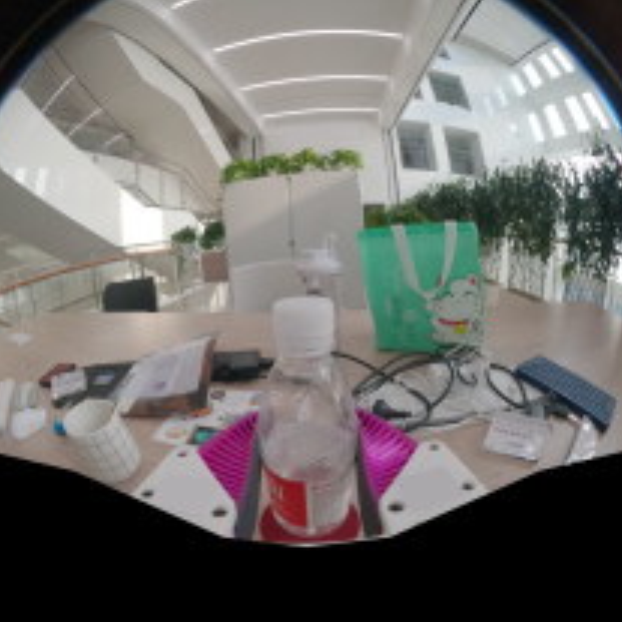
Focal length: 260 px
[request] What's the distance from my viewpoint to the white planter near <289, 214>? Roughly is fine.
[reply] Roughly 263 centimeters.
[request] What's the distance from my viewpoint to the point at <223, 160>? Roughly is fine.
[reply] Roughly 577 centimeters.
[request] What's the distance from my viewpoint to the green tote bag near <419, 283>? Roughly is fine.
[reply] Roughly 45 centimeters.
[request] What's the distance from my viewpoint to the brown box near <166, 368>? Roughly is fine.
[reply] Roughly 42 centimeters.
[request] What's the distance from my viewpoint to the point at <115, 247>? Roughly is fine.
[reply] Roughly 325 centimeters.
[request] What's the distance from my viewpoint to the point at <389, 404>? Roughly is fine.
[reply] Roughly 34 centimeters.
